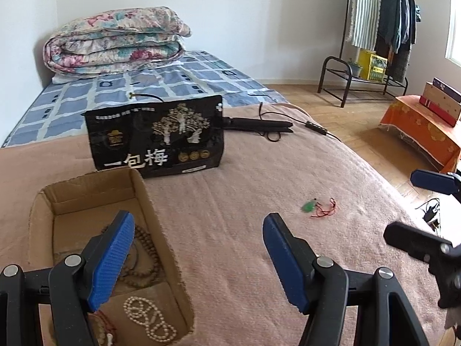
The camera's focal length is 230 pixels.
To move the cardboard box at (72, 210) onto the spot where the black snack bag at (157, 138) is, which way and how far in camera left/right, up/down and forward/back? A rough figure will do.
Right 138 millimeters, up 121 millimeters, forward 56 millimeters
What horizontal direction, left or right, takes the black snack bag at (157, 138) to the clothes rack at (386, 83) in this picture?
Right
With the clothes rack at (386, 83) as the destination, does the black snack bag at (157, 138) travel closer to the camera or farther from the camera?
Farther
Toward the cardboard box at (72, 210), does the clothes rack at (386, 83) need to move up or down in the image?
Down
